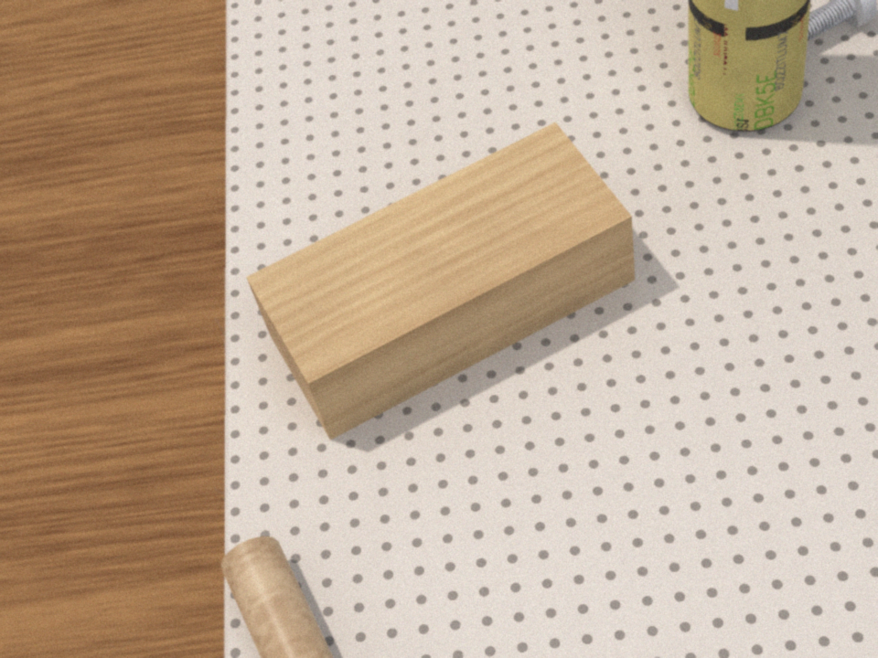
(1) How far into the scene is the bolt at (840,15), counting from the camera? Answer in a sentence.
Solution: From where the picture was taken, the bolt at (840,15) is about 72.9 cm away.
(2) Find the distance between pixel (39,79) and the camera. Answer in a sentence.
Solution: The distance between the lens and pixel (39,79) is 183.3 cm.
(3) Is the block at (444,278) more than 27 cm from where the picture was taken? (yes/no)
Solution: yes
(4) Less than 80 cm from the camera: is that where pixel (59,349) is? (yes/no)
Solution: no
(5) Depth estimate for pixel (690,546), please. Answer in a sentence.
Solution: Pixel (690,546) lies at roughly 60.3 cm from the camera.
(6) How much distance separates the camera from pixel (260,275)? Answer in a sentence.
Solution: Pixel (260,275) lies at roughly 64.8 cm from the camera.
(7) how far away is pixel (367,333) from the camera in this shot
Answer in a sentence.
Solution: The range from the camera to pixel (367,333) is 62.4 cm.
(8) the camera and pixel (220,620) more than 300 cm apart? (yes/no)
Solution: no
